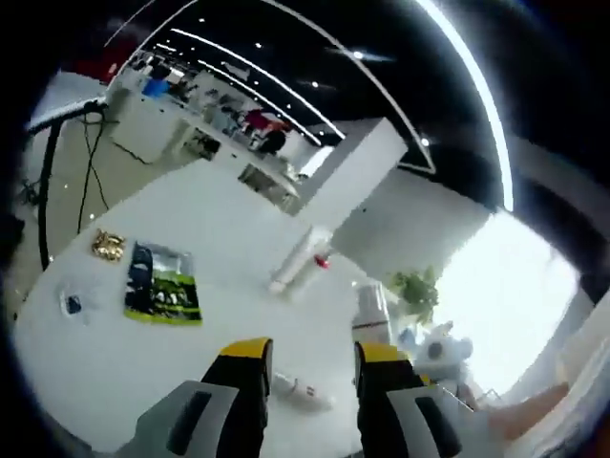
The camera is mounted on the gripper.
(1) Could you figure out which of the spot at (296, 79) and the spot at (236, 101) is farther away? Answer in JSON.
Solution: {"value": "spot at (236, 101)"}
(2) Could you figure out which of the spot at (197, 125) and the spot at (362, 247) is farther away? Answer in JSON.
Solution: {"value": "spot at (362, 247)"}
(3) Could you figure out which of the spot at (420, 265) and the spot at (276, 86) is farther away? Answer in JSON.
Solution: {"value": "spot at (276, 86)"}
(4) How far is the spot at (274, 132) from where the picture was taken in feet? Answer in JSON.
Solution: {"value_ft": 13.5}
(5) Between the spot at (276, 86) and the spot at (420, 265), what's the distance in feet? Answer in JSON.
Solution: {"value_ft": 16.6}
